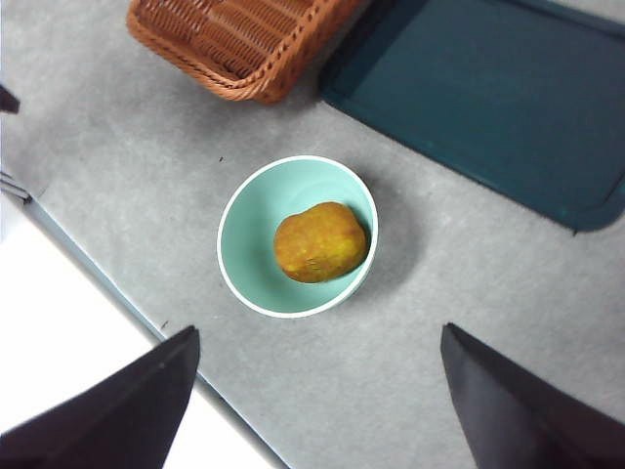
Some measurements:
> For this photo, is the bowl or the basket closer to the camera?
The bowl
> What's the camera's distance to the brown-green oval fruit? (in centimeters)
29.9 centimetres
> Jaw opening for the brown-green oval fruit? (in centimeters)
6.3 centimetres
